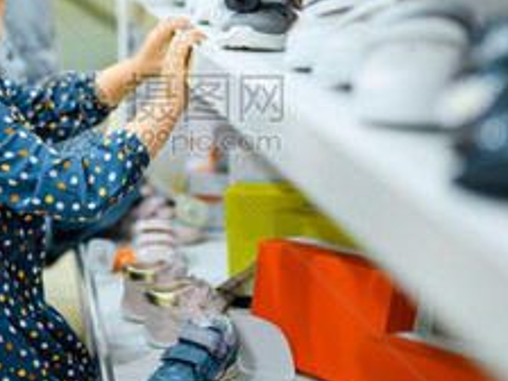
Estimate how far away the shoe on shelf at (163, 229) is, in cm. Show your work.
Endpoints: (132, 232), (204, 234)
Actual size: about 14.0 cm
Apparent size = sqrt((204 - 132)^2 + (234 - 232)^2) = 72 px
Focal length: about 1020 px
Distance from the camera = focal length * actual size / apparent size = 1020 * 14.0 / 72 = 198.3 cm
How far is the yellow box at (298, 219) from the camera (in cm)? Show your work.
Endpoints: (226, 244), (355, 245)
Actual size: about 20.9 cm
Apparent size = sqrt((355 - 226)^2 + (245 - 244)^2) = 129 px
Distance from the camera = focal length * actual size / apparent size = 1020 * 20.9 / 129 = 165.3 cm
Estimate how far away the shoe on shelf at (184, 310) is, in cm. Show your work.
Endpoints: (143, 310), (225, 310)
Actual size: about 12.4 cm
Apparent size = 225 - 143 = 82 px
Distance from the camera = focal length * actual size / apparent size = 1020 * 12.4 / 82 = 154.2 cm
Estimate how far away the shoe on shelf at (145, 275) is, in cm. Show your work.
Endpoints: (143, 246), (143, 322)
Actual size: about 12.4 cm
Apparent size = 322 - 246 = 76 px
Distance from the camera = focal length * actual size / apparent size = 1020 * 12.4 / 76 = 166.4 cm
